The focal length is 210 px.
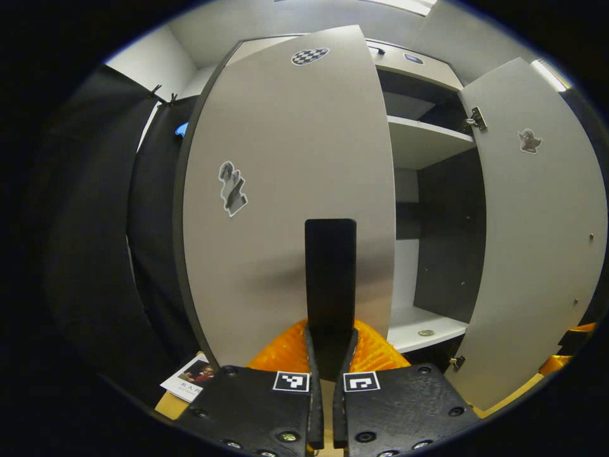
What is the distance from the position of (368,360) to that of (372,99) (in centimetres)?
31.1

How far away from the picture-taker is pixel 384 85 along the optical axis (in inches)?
10.99

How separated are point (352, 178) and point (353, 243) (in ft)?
0.414

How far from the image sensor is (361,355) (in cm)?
8.5

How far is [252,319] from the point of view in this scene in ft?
0.692

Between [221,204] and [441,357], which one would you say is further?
[441,357]

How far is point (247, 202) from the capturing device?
21.0cm

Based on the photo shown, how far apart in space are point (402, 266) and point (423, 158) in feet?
1.069

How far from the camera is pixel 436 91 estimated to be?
0.253 m

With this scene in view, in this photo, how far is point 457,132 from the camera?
0.774 feet

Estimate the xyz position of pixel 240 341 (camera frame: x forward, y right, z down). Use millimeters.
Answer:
(211, -87, 158)

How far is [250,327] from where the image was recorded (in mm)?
211

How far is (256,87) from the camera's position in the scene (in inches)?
8.26

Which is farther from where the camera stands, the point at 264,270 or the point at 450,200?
the point at 450,200

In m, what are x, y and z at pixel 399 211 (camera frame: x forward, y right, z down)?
(0.494, 0.250, -0.052)

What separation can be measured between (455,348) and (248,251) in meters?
0.473

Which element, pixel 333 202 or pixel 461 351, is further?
pixel 461 351

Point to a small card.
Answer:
(194,376)
